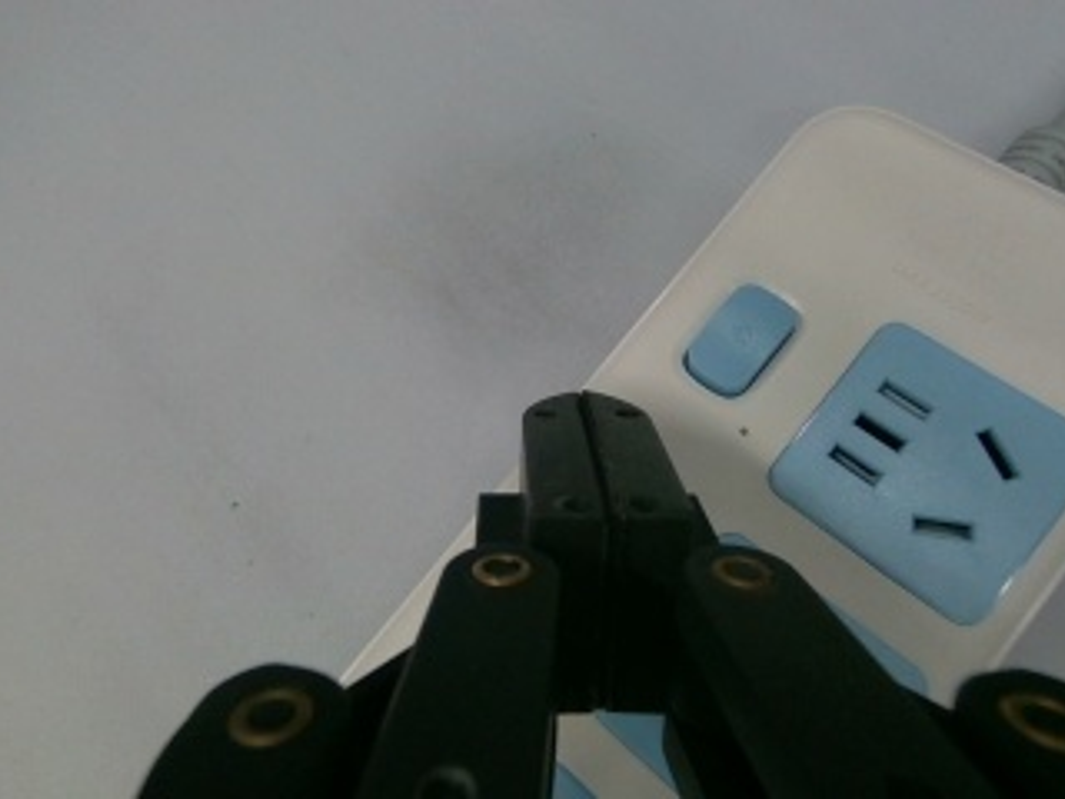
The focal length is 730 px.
If you cut the picture in two and binned the half with the power strip, which half, right or left, did you bin? Format: JSON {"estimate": "right"}
If a lid made to fit the blue switch were put over the blue socket, would it be too small? Format: JSON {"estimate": "yes"}
A crop window is centered on the power strip. To re-center it on the blue switch, which way should it slide, right or left? Format: JSON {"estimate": "left"}
Would moving the gripper rightward in the image take it from the blue switch toward the blue socket? Format: JSON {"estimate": "yes"}
Would you advise leaving a bigger empty area for the blue socket than for the blue switch on a desk? Format: JSON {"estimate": "yes"}
If this photo were printed as a transparency, would the blue socket appear on the right or left when viewed face-up? Format: JSON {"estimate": "right"}
